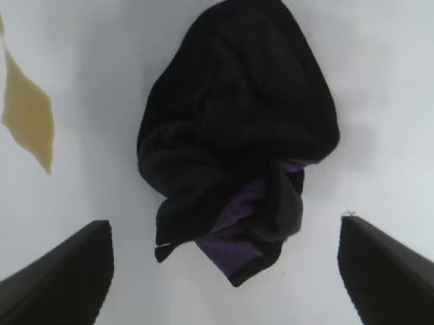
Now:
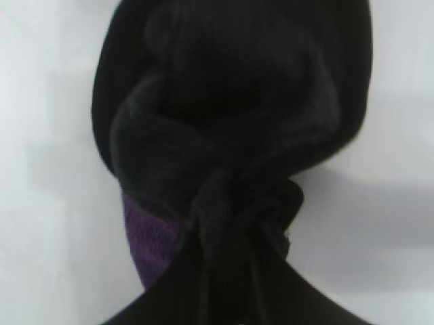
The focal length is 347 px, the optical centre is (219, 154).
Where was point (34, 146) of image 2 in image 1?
out of view
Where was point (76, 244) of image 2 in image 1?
out of view
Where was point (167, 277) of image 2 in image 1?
on the gripper
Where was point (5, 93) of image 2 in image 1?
out of view
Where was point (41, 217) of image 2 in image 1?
out of view
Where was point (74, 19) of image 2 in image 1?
out of view
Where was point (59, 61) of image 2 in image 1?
out of view
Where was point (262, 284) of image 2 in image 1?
on the gripper
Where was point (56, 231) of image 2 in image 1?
out of view
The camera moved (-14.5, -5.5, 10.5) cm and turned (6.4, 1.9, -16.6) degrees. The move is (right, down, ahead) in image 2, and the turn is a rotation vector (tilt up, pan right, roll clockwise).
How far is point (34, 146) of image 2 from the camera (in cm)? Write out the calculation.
In image 1: out of view, so can't triangulate
Depth by eye: about 17.7 cm
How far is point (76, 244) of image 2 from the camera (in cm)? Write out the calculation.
In image 1: out of view, so can't triangulate
Depth by eye: about 17.1 cm
